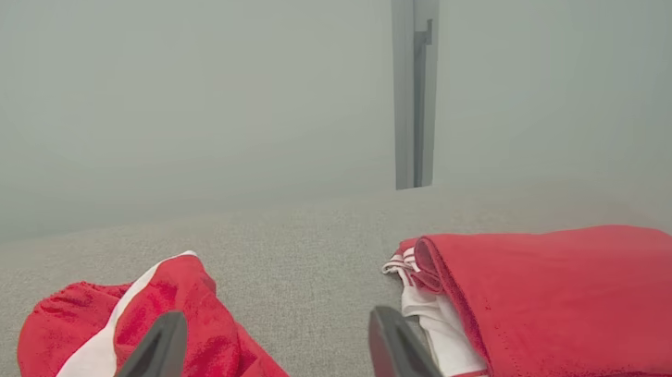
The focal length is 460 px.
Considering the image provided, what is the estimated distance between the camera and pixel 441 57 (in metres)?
0.789

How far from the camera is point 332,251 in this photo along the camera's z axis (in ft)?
1.279

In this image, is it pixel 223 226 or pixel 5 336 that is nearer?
pixel 5 336

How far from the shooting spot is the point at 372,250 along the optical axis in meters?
0.386

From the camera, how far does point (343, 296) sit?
1.066 feet

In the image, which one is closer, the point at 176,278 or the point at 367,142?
the point at 176,278

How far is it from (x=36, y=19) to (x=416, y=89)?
1.976ft

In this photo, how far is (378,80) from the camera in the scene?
793 mm

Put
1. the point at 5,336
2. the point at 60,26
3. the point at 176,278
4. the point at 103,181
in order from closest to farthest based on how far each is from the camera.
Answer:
the point at 176,278, the point at 5,336, the point at 60,26, the point at 103,181

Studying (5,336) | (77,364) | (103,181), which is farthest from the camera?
(103,181)

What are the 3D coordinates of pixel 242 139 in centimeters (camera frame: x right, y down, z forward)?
(-16.1, -8.2, 80.3)

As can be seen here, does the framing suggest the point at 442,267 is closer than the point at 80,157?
Yes

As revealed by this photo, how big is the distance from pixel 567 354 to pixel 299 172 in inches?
25.05

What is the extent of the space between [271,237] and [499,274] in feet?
0.715

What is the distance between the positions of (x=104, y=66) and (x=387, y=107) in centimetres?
46.3

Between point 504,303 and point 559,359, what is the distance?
0.125 feet

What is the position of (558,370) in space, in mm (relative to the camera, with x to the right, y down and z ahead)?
(111, 90, 229)

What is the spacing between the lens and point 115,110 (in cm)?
76.5

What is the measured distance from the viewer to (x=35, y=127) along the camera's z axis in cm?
76.0

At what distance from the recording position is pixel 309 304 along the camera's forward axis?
31.8 cm

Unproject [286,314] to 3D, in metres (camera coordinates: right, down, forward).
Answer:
(-0.034, 0.087, 0.306)

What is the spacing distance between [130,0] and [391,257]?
1.946ft

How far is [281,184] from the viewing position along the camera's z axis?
0.838 meters
